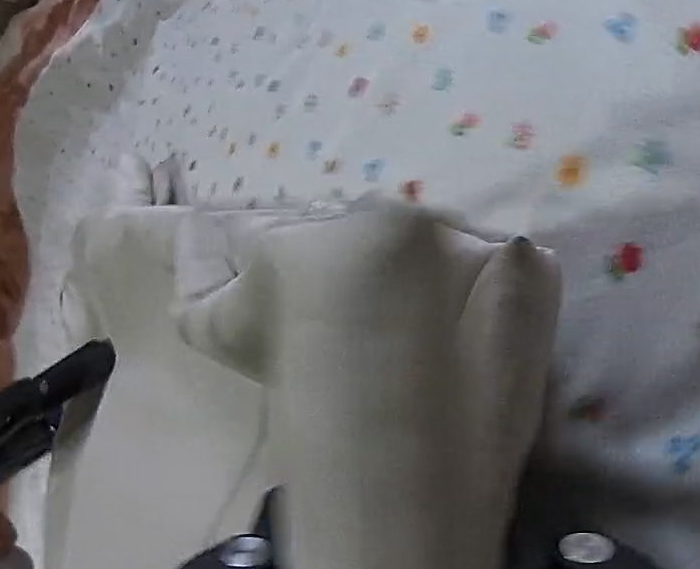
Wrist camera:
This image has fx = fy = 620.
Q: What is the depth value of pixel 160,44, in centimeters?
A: 46.0 centimeters.
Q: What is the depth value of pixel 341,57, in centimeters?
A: 21.2 centimeters.
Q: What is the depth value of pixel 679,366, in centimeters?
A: 8.5 centimeters.
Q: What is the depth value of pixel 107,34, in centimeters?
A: 61.8 centimeters.
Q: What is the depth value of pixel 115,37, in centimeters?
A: 60.9 centimeters.
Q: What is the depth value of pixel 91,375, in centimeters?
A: 30.2 centimeters.
